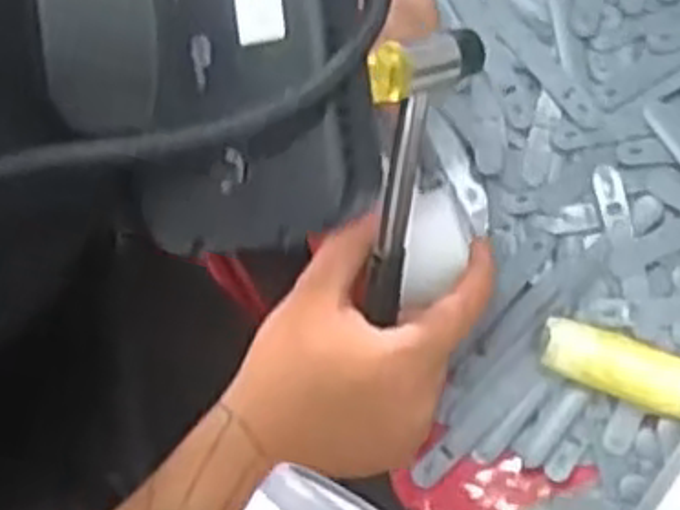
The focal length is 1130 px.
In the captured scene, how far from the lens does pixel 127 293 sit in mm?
743

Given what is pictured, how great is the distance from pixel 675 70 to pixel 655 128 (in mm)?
37

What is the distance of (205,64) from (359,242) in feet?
1.158

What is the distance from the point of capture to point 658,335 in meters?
0.597

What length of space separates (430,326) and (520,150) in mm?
133

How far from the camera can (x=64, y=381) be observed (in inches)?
28.83

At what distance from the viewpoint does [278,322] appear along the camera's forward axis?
0.560 m

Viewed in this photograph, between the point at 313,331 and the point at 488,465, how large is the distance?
134mm

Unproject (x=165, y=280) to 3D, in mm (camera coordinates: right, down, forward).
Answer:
(-111, 15, 750)

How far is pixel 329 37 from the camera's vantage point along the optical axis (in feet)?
0.718

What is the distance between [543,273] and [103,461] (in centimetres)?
30.9

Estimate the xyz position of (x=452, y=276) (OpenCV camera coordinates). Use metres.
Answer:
(0.058, 0.011, 0.578)

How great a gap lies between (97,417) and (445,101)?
300mm

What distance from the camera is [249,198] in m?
0.229

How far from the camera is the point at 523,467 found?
1.996 feet

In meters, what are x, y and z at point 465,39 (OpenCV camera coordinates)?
(0.055, -0.095, 0.488)

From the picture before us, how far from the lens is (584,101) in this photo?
24.12 inches

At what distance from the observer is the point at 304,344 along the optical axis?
54.7 centimetres
